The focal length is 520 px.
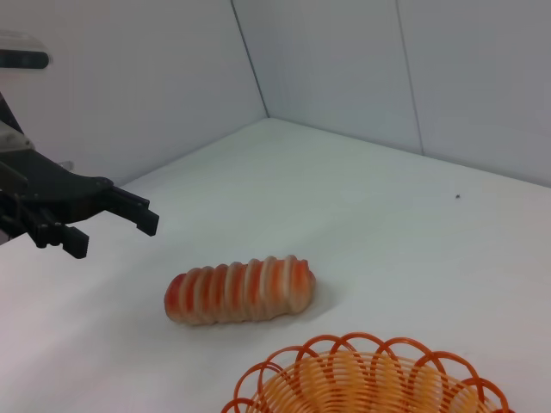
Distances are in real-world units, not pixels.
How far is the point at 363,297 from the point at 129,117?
1.877ft

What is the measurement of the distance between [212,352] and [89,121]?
52.7cm

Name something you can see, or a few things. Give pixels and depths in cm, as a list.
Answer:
- loaf (240, 290): 45.7 cm

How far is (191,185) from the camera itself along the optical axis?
0.814 metres

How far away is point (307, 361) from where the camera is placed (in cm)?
36.4

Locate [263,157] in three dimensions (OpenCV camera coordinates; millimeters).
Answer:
(-28, -81, 827)

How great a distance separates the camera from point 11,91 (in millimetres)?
772

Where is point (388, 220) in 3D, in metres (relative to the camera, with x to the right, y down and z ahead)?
(0.114, 0.014, 0.551)

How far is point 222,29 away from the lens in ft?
2.960

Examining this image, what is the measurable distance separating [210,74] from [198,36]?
0.065m

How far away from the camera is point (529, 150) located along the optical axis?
20.35 inches

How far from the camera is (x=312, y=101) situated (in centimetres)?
82.8

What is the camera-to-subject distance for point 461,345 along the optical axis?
1.245 ft

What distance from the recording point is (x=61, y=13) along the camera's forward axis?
0.776 meters

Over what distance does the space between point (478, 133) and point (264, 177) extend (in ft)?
0.998

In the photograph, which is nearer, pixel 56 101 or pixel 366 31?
pixel 366 31

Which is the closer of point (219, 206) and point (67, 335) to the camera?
point (67, 335)

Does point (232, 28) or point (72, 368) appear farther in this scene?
point (232, 28)
